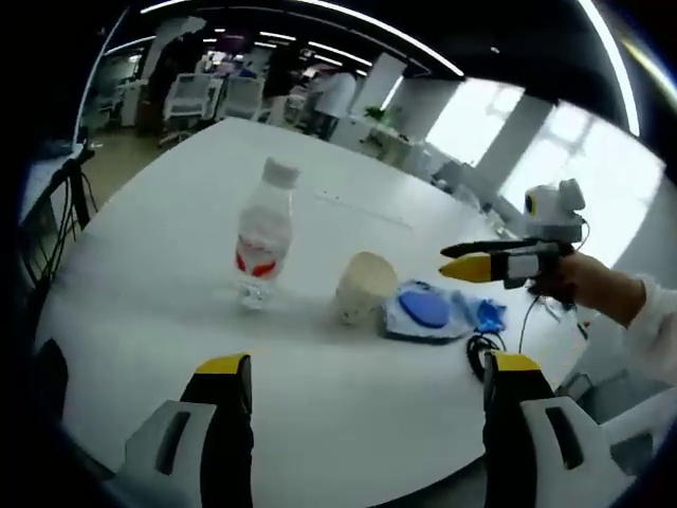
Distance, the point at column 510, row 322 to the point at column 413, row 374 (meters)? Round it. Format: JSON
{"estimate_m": 0.41}
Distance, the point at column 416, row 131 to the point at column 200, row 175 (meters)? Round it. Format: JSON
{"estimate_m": 5.11}
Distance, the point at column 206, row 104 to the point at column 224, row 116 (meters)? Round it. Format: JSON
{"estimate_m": 0.39}
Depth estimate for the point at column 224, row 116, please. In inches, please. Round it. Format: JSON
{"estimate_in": 69}
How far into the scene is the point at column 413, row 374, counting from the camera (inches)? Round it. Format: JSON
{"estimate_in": 11}
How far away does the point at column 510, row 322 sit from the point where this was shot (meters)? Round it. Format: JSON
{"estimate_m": 0.50}
